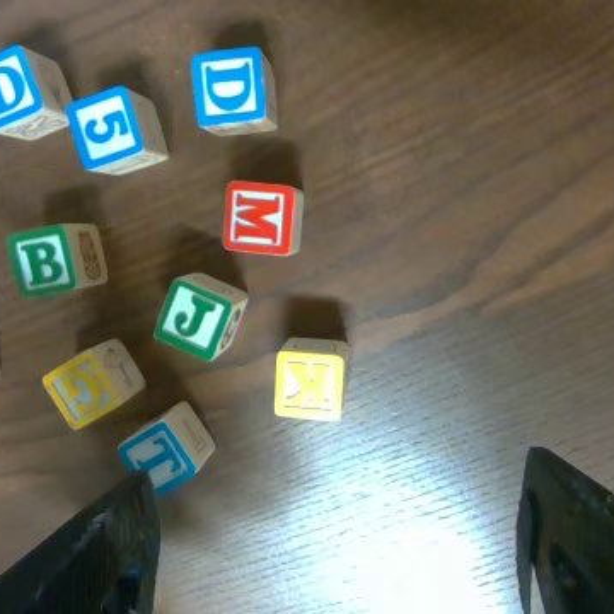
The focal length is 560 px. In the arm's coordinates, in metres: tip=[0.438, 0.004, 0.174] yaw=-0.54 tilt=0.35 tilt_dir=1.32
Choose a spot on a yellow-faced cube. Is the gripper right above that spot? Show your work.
Yellow-faced cube: pixel (312, 359)
Going straight down, the gripper lands at: (365, 341)
Error right in the image ≈ -0.023 m
Error up in the image ≈ -0.003 m
Image right, in the arm's axes = (cos(yaw), sin(yaw)) = (cos(-0.54), sin(-0.54)) = (0.858, -0.514)
Image up, in the arm's axes = (-sin(yaw), cos(yaw)) = (0.514, 0.858)
Move = error right · image right + error up · image up = -0.023 · (0.858, -0.514) + (-0.003) · (0.514, 0.858) = (-0.021, 0.009) m
New position = tip + move = (0.438, 0.004) + (-0.021, 0.009) = (0.417, 0.013) m
Length of the move = √((-0.021)² + 0.009²) = 0.023 m
Lined up (within 0.02 m)? 0.023 ≥ 0.02, so no
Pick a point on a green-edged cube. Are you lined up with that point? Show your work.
Green-edged cube: pixel (58, 258)
Going straight down, the gripper lands at: (365, 341)
Error right in the image ≈ -0.140 m
Error up in the image ≈ 0.042 m
Image right, in the arm's axes = (cos(yaw), sin(yaw)) = (cos(-0.54), sin(-0.54)) = (0.858, -0.514)
Image up, in the arm's axes = (-sin(yaw), cos(yaw)) = (0.514, 0.858)
Move = error right · image right + error up · image up = -0.140 · (0.858, -0.514) + 0.042 · (0.514, 0.858) = (-0.099, 0.108) m
New position = tip + move = (0.438, 0.004) + (-0.099, 0.108) = (0.339, 0.112) m
Length of the move = √((-0.099)² + 0.108²) = 0.147 m
Lined up (within 0.02 m)? 0.147 ≥ 0.02, so no
